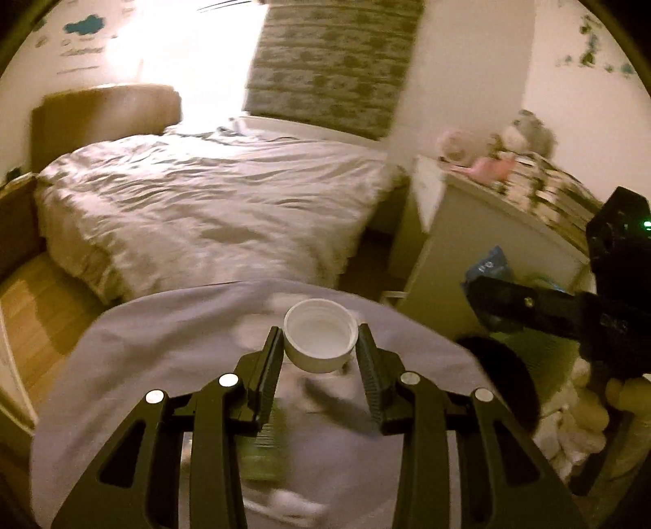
What's the additional depth of the bed @ [212, 204] compared with the spot at pixel [462, 222] in centimeters? No need to be exact. Digits only.
Answer: 10
distance camera the patterned curtain @ [334, 61]
Give it in centimeters. No need to be exact. Digits only.
Answer: 137
Depth-wise, which is further back, the white bottle cap @ [320, 334] or the white cabinet @ [468, 228]?
Answer: white cabinet
